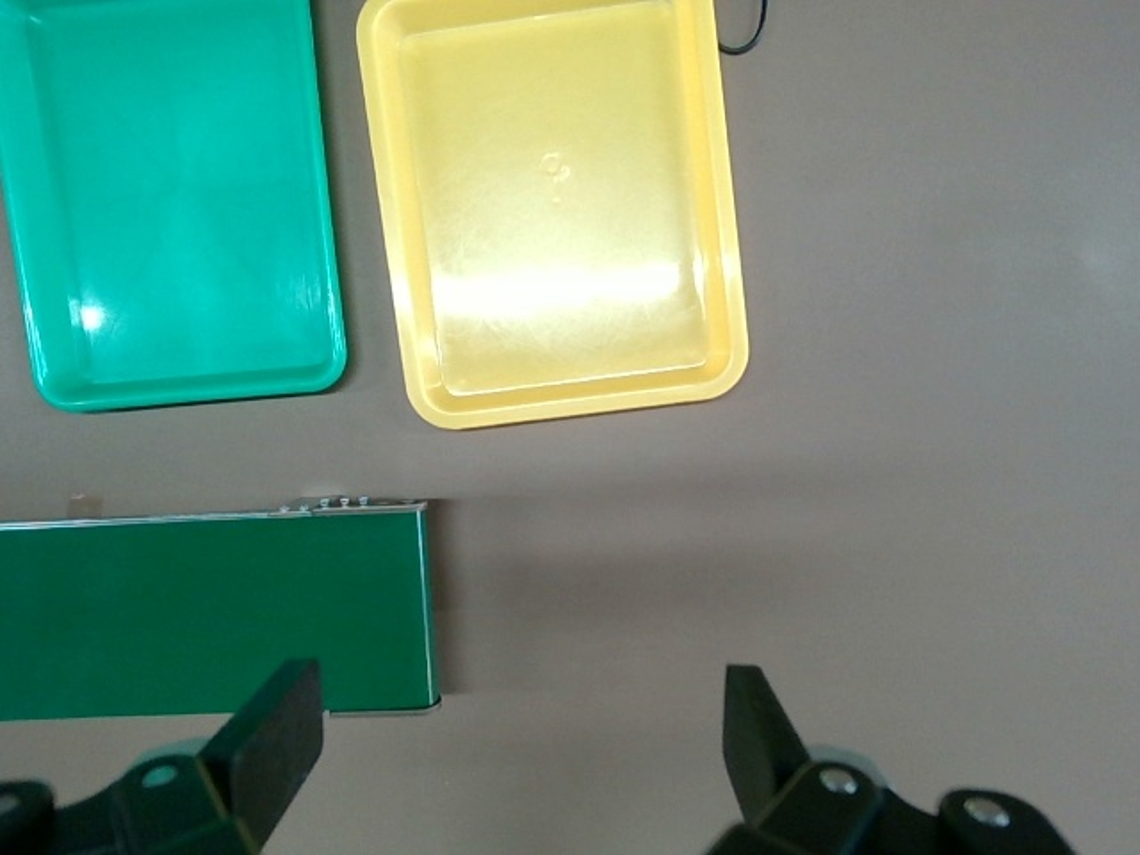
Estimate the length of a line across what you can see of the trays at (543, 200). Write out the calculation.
Real size ≈ 26.5 cm
Edge pixels: (382, 218), (733, 181)
Size in the image = sqrt((733 - 382)^2 + (218 - 181)^2) = 353 px
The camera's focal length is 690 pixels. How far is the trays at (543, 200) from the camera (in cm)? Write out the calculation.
Distance from the camera = focal length * real size / size in the image = 690 * 26.5 / 353 = 51.8 cm
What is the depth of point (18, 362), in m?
0.565
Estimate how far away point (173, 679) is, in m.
0.516
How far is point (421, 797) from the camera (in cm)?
58.9
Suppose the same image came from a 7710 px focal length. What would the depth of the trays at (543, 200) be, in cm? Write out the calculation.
Distance from the camera = focal length * real size / size in the image = 7710 * 26.5 / 353 = 578.8 cm
